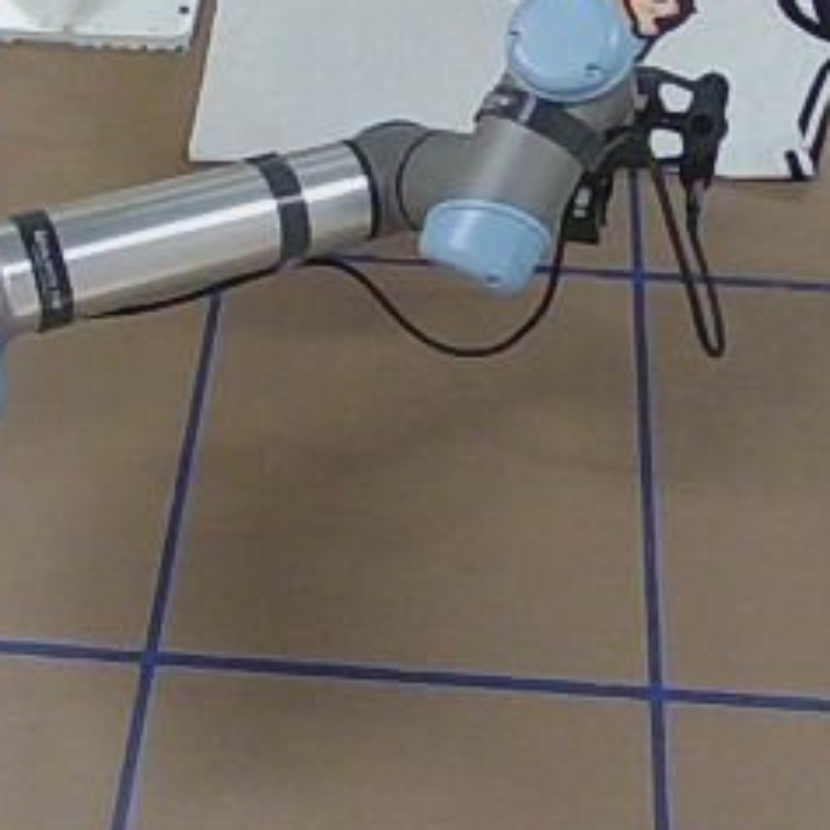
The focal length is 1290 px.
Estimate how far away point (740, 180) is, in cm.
130.4
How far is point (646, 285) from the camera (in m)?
1.233
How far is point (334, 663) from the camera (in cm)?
101.6
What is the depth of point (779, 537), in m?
1.081
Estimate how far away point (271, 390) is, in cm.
116.0
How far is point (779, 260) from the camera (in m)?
1.247
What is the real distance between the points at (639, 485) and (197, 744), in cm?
42.0
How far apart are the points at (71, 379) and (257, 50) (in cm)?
43.8
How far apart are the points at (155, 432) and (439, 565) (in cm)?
27.7
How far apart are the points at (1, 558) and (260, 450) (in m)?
0.231
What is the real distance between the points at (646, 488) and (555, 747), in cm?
23.8
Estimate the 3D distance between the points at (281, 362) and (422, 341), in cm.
12.9
